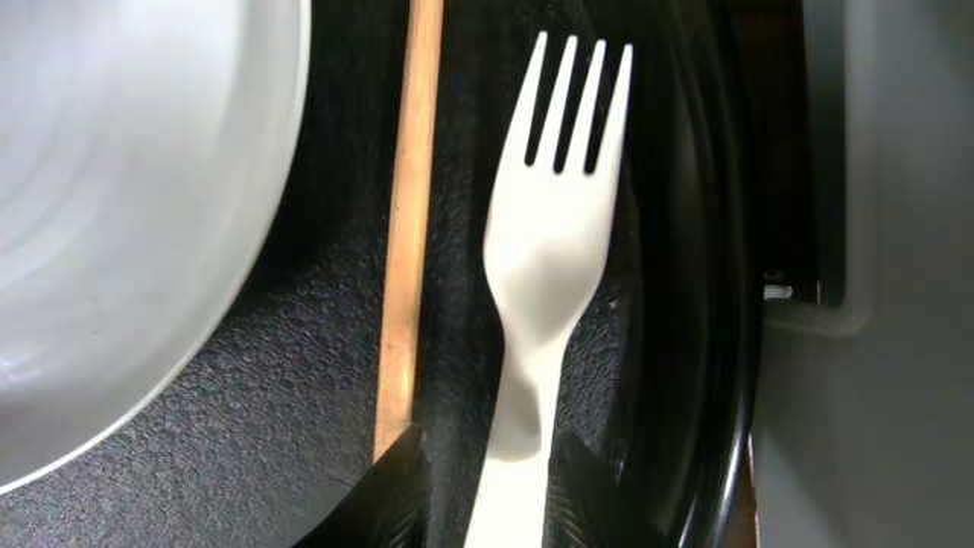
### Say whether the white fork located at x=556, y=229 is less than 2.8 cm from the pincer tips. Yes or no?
No.

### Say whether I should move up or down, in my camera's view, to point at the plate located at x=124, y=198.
Up.

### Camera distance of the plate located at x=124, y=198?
10.0 cm.

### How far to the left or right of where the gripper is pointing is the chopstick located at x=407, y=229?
Left: 1.6 cm.

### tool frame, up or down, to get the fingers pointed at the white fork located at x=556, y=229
Up.

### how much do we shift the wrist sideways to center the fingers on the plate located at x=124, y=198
Left: 7.4 cm.

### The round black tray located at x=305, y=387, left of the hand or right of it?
Left.

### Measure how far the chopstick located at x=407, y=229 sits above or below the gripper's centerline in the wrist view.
Up: 3.7 cm.

